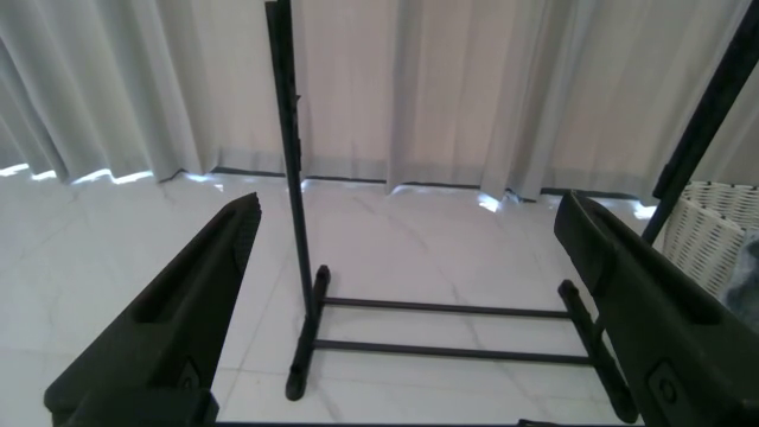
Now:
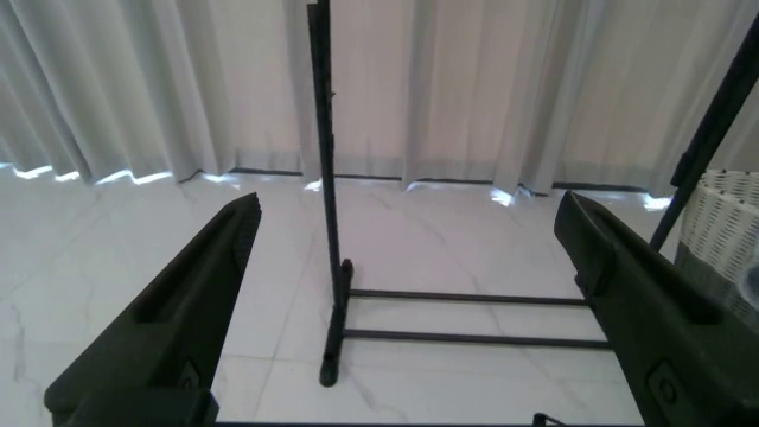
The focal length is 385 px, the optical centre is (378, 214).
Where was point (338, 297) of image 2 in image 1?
[310, 304]
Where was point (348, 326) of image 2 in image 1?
[319, 337]
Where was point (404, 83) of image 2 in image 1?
[389, 85]
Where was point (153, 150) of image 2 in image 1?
[133, 149]
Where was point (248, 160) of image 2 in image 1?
[231, 160]
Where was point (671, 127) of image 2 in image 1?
[663, 134]
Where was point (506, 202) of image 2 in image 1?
[494, 207]
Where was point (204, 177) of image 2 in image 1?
[186, 177]
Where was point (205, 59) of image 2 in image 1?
[185, 57]
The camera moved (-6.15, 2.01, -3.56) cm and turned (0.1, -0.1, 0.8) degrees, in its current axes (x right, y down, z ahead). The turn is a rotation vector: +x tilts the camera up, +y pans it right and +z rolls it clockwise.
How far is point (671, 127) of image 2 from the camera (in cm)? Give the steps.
Match in image 1: (663, 134)
Lens distortion: small
Corrected for the turn = (663, 134) rotated by (-0.1, 0.1, -0.8) degrees = (663, 131)
Disparity in x = 663 − 671 = -8 px, too small to triangulate
Depth ≈ 142.9 cm
